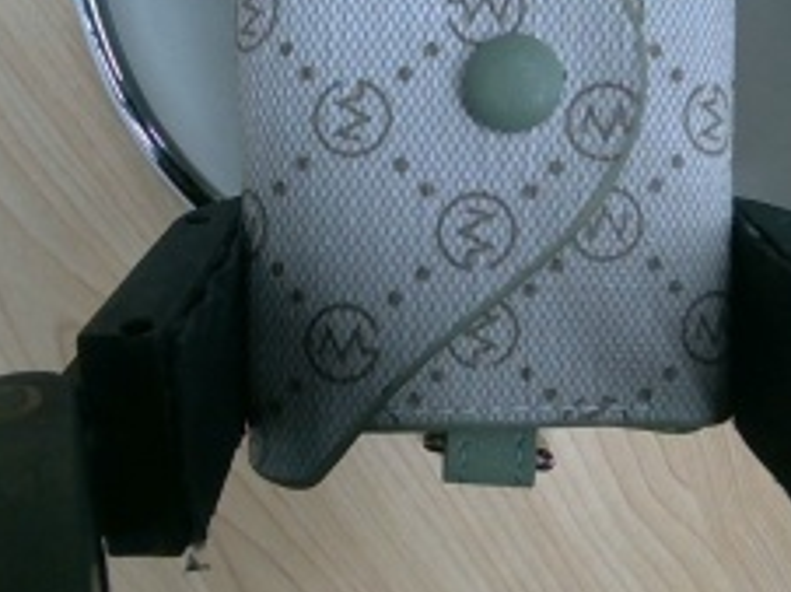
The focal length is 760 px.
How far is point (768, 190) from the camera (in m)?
0.122
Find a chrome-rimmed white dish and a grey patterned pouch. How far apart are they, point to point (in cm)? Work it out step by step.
Chrome-rimmed white dish: at (127, 43), depth ≈ 11.3 cm
Grey patterned pouch: at (488, 110), depth ≈ 7.9 cm
Gap in the image plane ≈ 5.2 cm
Depth gap = 11.3 - 7.9 = 3.4 cm
Distance = √(gap in the image plane² + depth gap²) = √(5.2² + 3.4²) = 6.2 cm
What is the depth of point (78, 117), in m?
0.173
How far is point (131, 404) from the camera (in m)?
0.066
